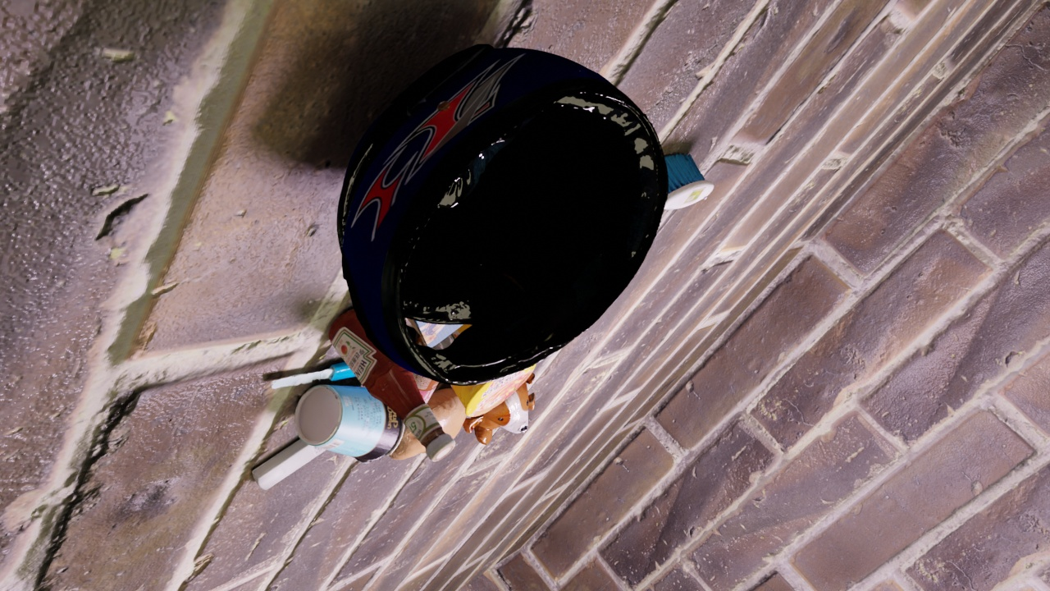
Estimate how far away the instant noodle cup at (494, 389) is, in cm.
116.6
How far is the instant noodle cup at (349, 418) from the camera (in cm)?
100.7
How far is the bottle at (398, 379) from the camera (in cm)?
87.6
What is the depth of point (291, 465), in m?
1.071
